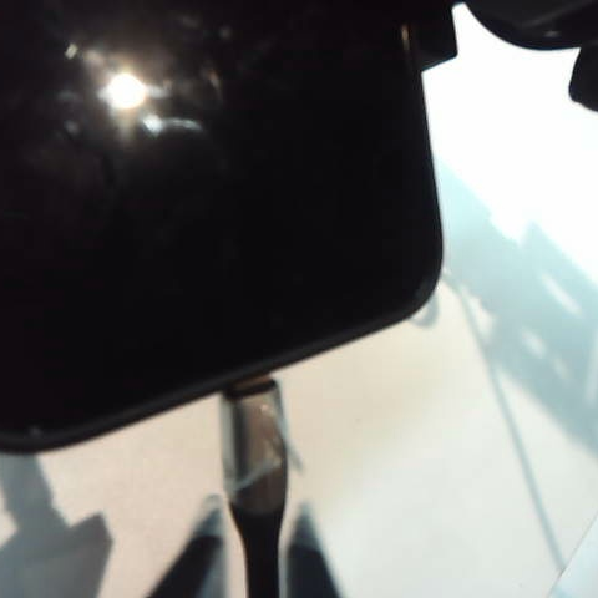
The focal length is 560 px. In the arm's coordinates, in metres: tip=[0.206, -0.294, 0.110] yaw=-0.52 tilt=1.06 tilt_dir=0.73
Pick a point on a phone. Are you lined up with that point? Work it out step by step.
Phone: pixel (155, 212)
Spot straight below the gripper: (132, 549)
Offset right in the picture ≈ -0.031 m (measured parallel to the ground, though from here the point appears right of the landing spot)
Offset up in the picture ≈ 0.032 m
Picture right, in the arm's axes = (cos(yaw), sin(yaw)) = (cos(-0.52), sin(-0.52)) = (0.868, -0.497)
Picture up, in the arm's axes = (-sin(yaw), cos(yaw)) = (0.497, 0.868)
Move = offset right × picture right + offset up × picture up = -0.031 × (0.868, -0.497) + 0.032 × (0.497, 0.868) = (-0.011, 0.043) m
Goal = tip + move = (0.206, -0.294) + (-0.011, 0.043) = (0.195, -0.251) m
Length of the move = √((-0.011)² + 0.043²) = 0.044 m
Lined up (within 0.02 m)? 0.044 ≥ 0.02, so no
